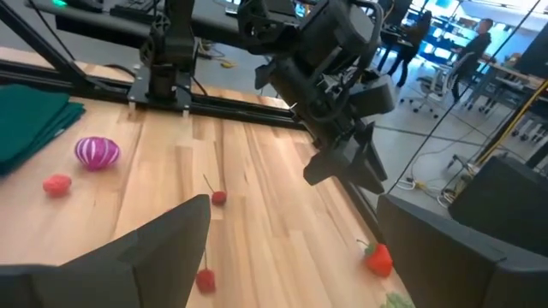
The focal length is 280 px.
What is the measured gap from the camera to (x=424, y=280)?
80mm

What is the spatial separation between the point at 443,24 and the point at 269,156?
469.5cm

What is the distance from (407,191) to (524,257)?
2.51 m

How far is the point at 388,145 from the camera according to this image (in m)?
2.87

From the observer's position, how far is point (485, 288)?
0.06 metres

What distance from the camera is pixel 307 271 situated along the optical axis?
0.37 metres

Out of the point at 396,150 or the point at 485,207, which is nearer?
the point at 485,207

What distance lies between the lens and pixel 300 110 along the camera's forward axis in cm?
33.6

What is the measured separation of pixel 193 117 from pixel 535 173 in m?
2.26

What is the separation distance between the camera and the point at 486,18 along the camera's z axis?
145.72 inches

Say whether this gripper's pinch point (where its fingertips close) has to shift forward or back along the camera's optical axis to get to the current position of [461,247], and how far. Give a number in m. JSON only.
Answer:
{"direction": "back", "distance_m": 0.043}

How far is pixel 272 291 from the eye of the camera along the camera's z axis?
0.33m

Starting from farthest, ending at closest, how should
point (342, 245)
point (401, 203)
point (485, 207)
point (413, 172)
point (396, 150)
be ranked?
point (396, 150), point (413, 172), point (485, 207), point (342, 245), point (401, 203)

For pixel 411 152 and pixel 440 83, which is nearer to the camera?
pixel 411 152

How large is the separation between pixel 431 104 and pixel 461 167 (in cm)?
167.0

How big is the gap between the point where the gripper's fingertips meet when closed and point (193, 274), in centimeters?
4.6

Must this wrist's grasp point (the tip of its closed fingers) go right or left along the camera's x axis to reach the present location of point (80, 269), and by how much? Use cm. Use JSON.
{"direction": "left", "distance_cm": 4.1}

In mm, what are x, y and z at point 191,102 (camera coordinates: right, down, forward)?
(-183, -123, 631)

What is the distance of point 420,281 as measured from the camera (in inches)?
3.21

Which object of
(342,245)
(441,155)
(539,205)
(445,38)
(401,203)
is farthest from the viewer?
(445,38)

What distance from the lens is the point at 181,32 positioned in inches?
20.21

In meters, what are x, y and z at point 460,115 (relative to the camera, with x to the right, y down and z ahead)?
(2.903, -0.620, 4.244)

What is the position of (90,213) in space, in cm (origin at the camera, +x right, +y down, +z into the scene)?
(-22.6, 7.1, 34.2)

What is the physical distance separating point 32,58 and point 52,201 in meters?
0.43

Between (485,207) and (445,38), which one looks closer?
(485,207)

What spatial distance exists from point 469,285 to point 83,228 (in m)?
0.38

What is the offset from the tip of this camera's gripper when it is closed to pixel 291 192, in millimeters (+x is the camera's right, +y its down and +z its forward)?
(24, 47, 386)
